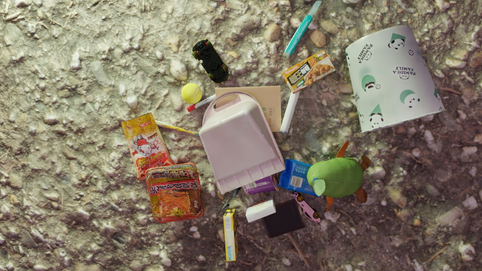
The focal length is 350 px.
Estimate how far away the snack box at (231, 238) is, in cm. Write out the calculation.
Edge pixels: (228, 209), (232, 261)
Real size parallel to the image plane ≈ 16.2 cm
Size in the image = √((232 − 228)² + (261 − 209)²) = 52 px
Distance from the camera = focal length × real size ÷ size in the image = 350 × 16.2 ÷ 52 = 109.0 cm
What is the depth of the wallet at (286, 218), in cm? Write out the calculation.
Edge pixels: (264, 225), (299, 213)
Real size parallel to the image plane ≈ 12.0 cm
Size in the image = √((299 − 264)² + (225 − 213)²) = 37 px
Distance from the camera = focal length × real size ÷ size in the image = 350 × 12.0 ÷ 37 = 113.5 cm
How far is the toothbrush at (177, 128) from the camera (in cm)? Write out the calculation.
Edge pixels: (155, 122), (199, 135)
Real size parallel to the image plane ≈ 14.7 cm
Size in the image = √((199 − 155)² + (135 − 122)²) = 46 px
Distance from the camera = focal length × real size ÷ size in the image = 350 × 14.7 ÷ 46 = 111.8 cm
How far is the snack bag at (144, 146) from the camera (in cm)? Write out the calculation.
Edge pixels: (125, 120), (145, 179)
Real size parallel to the image plane ≈ 20.0 cm
Size in the image = √((145 − 125)² + (179 − 120)²) = 62 px
Distance from the camera = focal length × real size ÷ size in the image = 350 × 20.0 ÷ 62 = 112.9 cm
